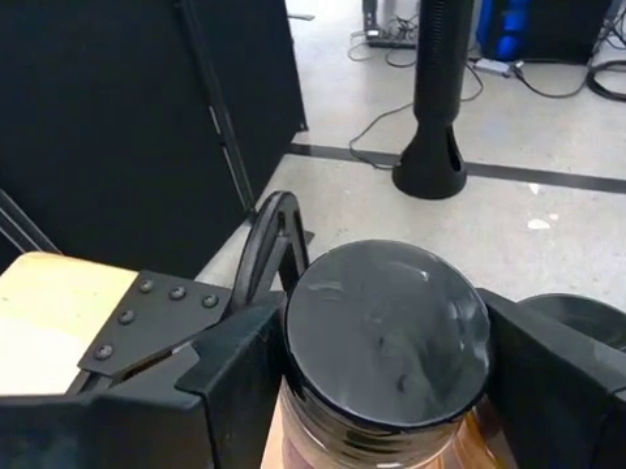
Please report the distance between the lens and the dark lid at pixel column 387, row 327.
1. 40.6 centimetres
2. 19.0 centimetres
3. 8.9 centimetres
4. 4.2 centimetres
3
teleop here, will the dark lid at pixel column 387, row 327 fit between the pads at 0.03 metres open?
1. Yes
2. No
2
